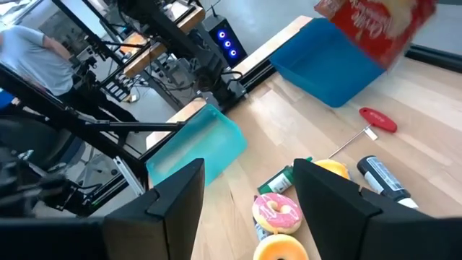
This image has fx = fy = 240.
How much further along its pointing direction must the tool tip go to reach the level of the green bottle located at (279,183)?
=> Approx. 28.2 cm.
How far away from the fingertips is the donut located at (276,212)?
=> Approx. 30.2 cm.
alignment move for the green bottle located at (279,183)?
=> 8.2 cm to the right / 19.6 cm down.
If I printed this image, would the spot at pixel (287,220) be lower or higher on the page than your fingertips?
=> Lower.
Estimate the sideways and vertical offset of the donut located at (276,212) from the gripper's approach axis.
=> 6.5 cm to the right / 20.5 cm down.
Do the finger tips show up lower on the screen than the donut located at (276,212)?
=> No.
